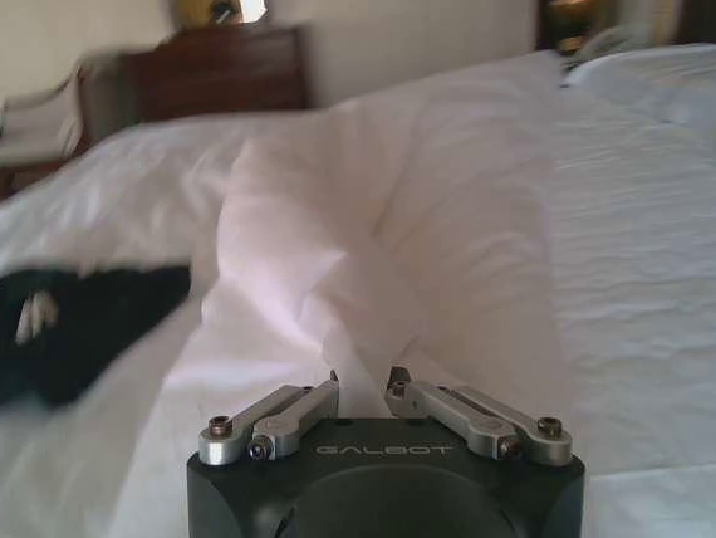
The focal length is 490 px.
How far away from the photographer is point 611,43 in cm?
195.9

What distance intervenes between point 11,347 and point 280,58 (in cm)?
287.4

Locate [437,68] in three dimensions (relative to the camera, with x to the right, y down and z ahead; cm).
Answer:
(55.2, -139.2, 340.3)

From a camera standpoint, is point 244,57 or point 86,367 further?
point 244,57

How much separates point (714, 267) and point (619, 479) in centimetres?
40.4

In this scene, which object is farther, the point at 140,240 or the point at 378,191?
the point at 140,240

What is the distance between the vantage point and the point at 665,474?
1.275ft

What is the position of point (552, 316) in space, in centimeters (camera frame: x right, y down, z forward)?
(22.0, 5.3, 56.4)

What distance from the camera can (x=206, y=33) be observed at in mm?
3326

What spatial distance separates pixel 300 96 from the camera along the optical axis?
3135 mm

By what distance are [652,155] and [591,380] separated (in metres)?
0.772

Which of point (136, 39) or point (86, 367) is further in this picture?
point (136, 39)

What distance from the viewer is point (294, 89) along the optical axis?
3.115 metres

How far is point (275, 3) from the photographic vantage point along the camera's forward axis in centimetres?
330.1

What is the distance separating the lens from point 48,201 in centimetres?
114.8

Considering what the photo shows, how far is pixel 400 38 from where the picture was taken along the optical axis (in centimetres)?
341.1

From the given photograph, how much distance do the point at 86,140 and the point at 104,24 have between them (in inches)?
38.69

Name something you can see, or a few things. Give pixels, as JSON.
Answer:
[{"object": "duvet ridge", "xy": [362, 223]}]
